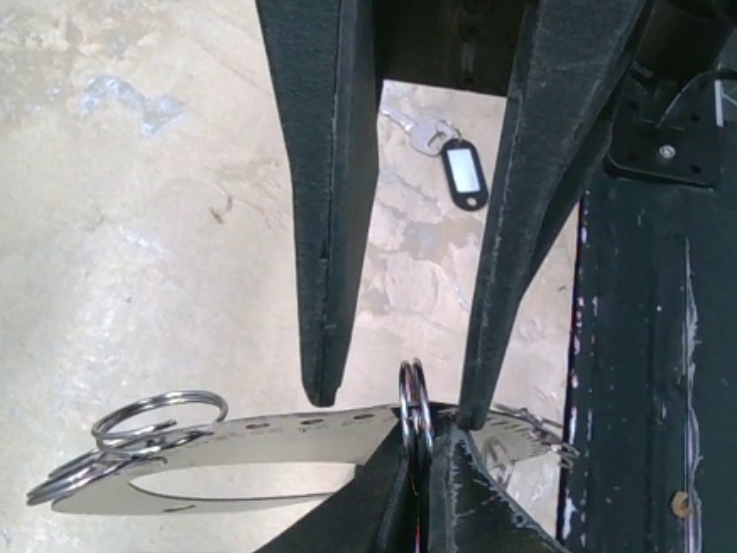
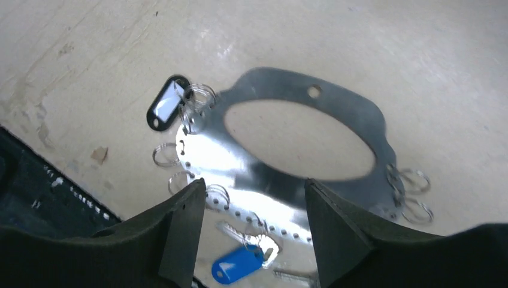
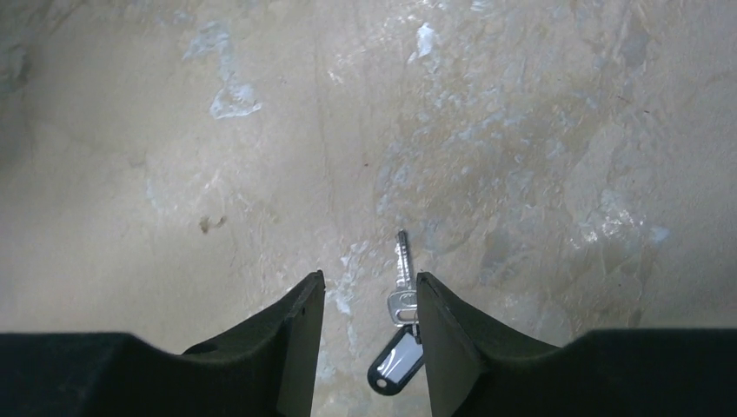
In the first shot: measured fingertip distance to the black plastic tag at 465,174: 29.1 cm
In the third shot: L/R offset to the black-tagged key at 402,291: 1.6 cm to the right
